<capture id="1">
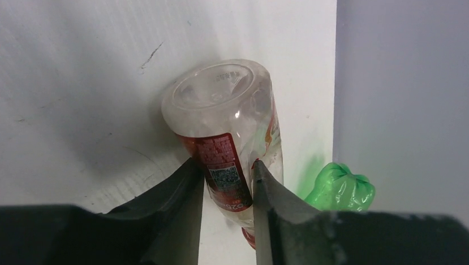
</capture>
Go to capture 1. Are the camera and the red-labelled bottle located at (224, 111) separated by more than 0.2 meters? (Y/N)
N

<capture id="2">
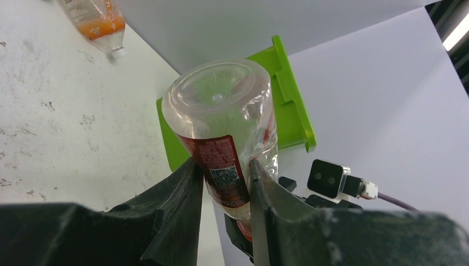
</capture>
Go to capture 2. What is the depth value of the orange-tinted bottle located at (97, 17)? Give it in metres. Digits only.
0.457

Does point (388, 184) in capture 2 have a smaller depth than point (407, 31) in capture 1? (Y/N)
N

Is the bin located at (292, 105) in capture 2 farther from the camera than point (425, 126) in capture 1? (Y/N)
Y

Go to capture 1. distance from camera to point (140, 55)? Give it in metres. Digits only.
0.120

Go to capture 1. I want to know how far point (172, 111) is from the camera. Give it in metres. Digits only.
0.120

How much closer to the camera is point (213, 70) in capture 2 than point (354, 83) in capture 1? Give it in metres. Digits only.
0.145

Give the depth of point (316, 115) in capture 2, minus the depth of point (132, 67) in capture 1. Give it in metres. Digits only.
0.775

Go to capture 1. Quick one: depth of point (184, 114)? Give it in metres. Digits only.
0.117

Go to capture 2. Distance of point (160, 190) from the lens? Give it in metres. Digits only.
0.091

